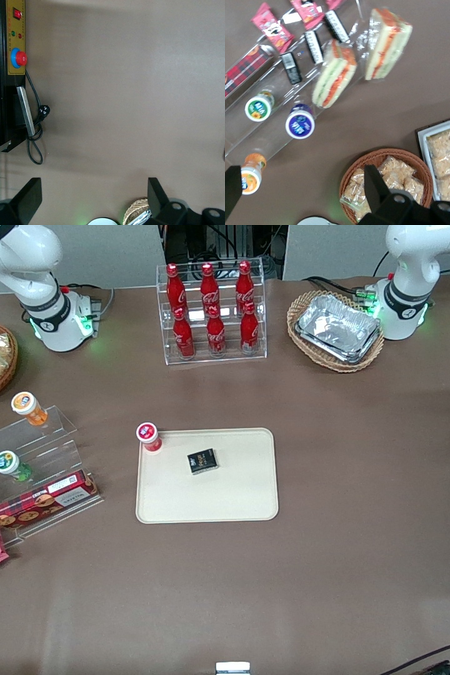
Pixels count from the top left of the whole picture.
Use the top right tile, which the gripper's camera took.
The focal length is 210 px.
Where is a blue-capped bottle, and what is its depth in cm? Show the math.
Pixel: (300, 125)
Opposite edges: (286, 121), (314, 121)
Size in pixels = 314 − 286 = 28 px
Actual size ≈ 5.4 cm
Depth = focal length × actual size / size in pixels = 210 × 5.4 / 28 = 40.5 cm
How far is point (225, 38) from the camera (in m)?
0.585
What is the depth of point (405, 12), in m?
0.594
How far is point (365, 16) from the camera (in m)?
0.590
